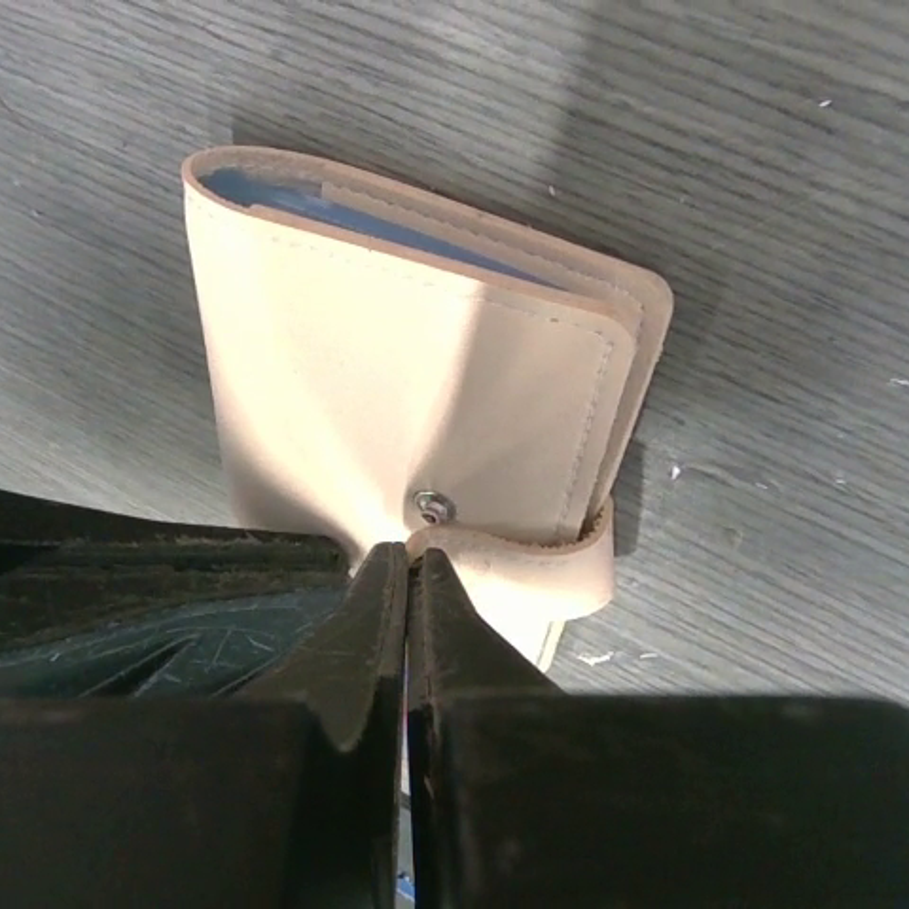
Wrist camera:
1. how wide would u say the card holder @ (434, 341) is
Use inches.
2.9
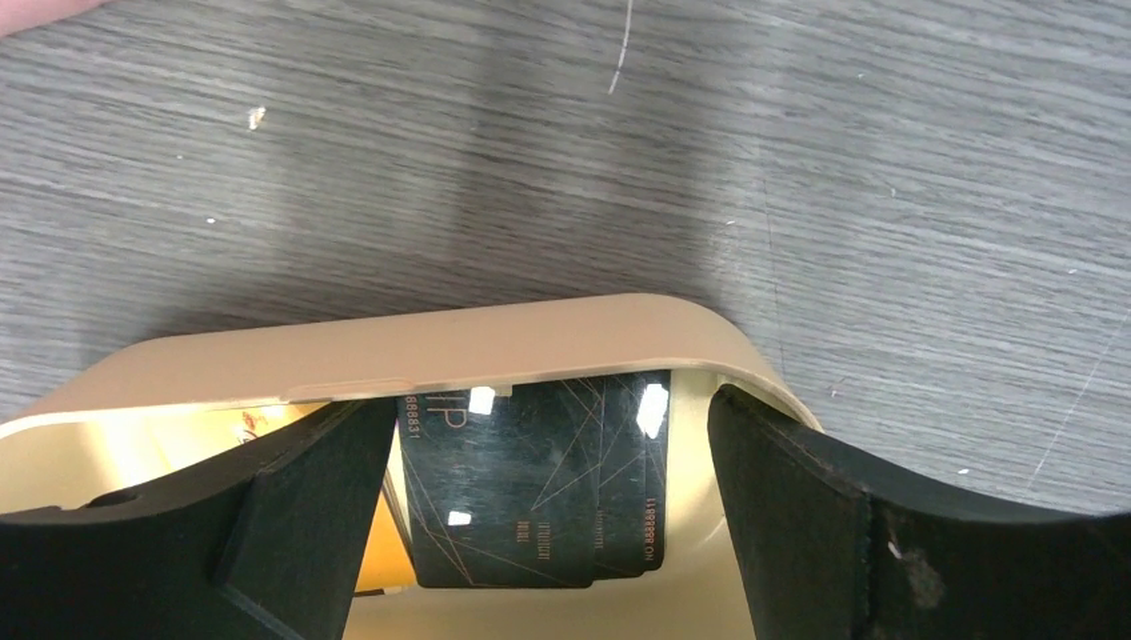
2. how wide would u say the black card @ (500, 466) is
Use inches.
2.1
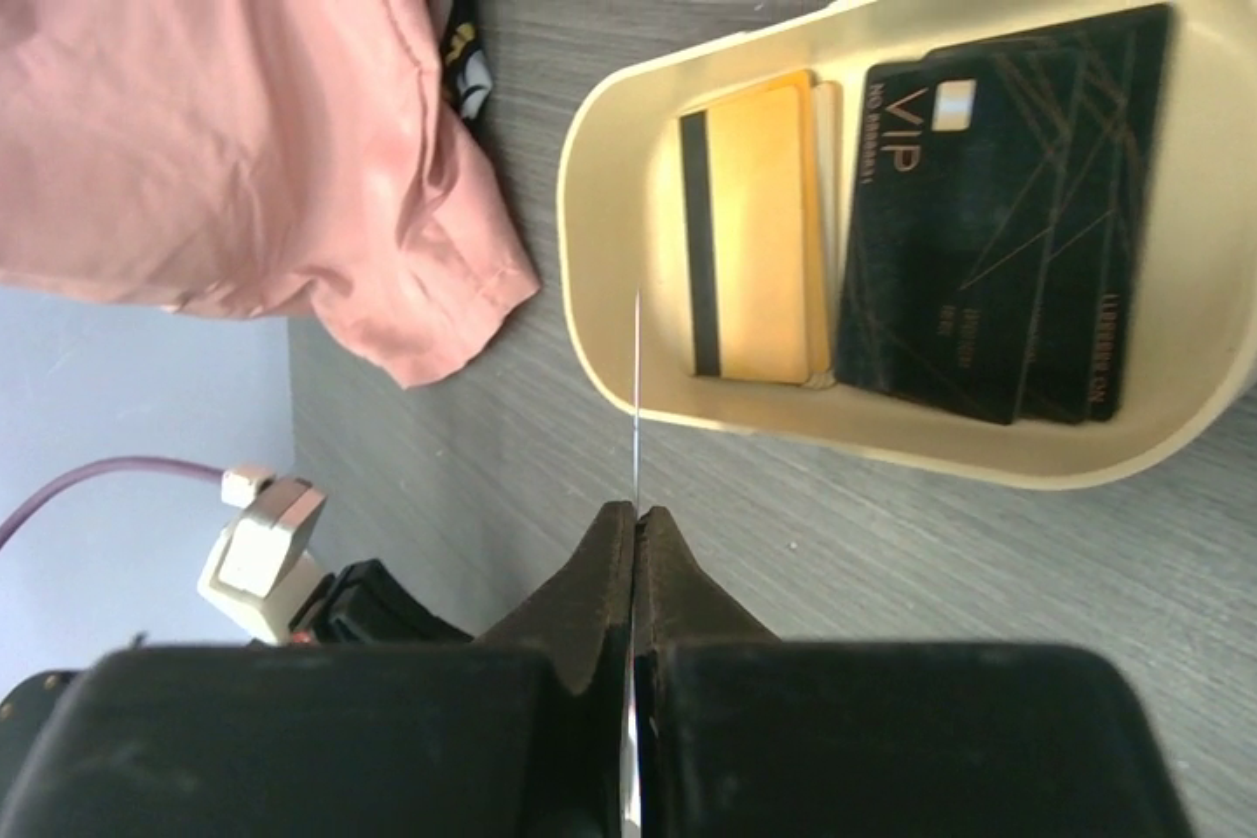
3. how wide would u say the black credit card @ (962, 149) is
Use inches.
2.0
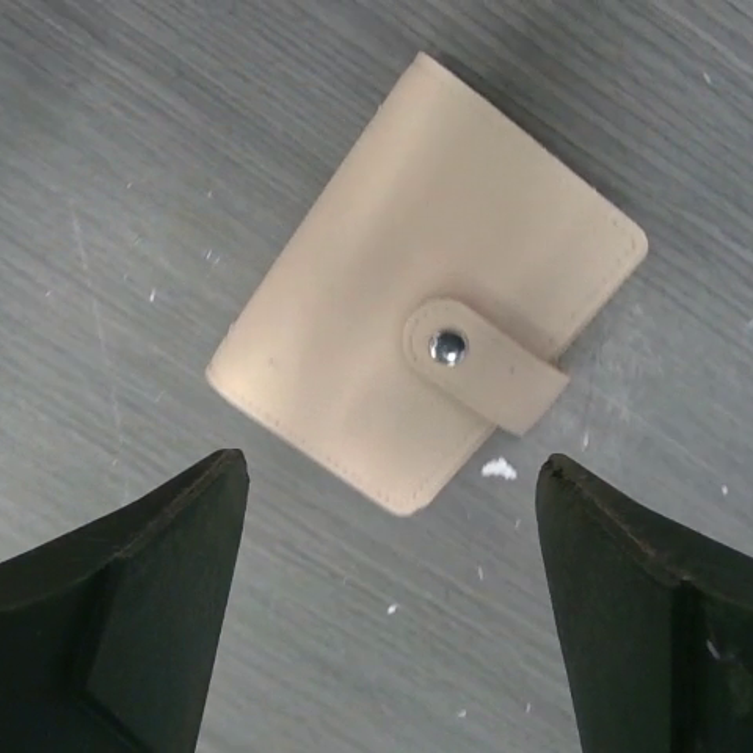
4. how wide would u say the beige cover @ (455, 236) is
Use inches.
3.2
